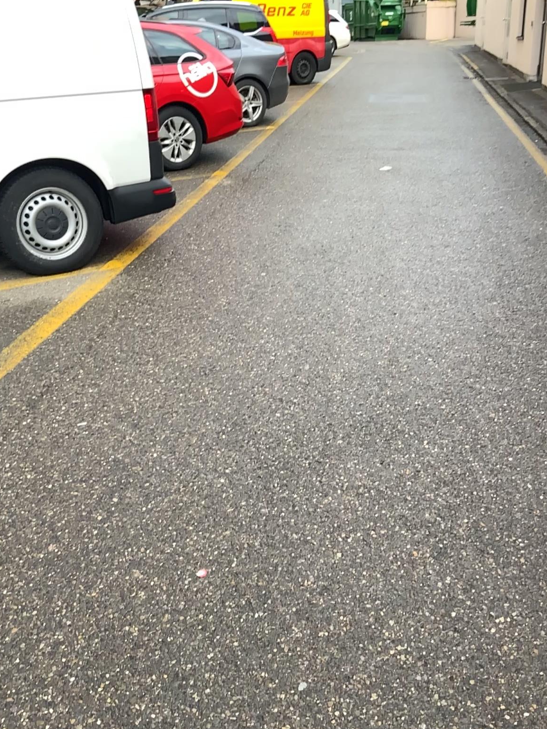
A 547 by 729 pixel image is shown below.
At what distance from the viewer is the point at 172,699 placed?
72.0 inches

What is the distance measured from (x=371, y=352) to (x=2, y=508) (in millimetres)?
1904

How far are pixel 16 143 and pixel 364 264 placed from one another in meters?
2.21

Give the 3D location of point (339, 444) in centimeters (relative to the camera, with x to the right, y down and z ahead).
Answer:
(26, 31, 293)

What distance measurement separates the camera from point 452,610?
2.08 meters

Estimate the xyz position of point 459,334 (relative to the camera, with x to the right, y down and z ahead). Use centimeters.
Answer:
(97, -16, 392)

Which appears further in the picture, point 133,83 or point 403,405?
point 133,83

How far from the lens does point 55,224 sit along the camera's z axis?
4712 millimetres

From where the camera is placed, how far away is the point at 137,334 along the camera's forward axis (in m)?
3.97

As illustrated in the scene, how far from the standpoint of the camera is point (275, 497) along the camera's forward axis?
8.57 feet

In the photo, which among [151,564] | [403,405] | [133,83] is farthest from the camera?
[133,83]

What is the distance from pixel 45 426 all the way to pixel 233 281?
1.88 metres

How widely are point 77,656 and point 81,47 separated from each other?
12.2 ft

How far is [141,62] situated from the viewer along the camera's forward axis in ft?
15.8

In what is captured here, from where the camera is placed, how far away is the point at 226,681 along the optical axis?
6.14 ft

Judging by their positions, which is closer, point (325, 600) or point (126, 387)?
point (325, 600)

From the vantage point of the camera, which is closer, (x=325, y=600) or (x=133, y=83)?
(x=325, y=600)

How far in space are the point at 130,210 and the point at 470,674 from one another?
391cm

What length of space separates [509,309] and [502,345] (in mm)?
491

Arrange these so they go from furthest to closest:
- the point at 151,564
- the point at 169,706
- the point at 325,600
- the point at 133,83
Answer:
the point at 133,83, the point at 151,564, the point at 325,600, the point at 169,706

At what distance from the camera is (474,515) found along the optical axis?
2.50 meters

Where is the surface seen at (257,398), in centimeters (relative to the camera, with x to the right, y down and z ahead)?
(-7, 15, 329)

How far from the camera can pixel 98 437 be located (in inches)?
118
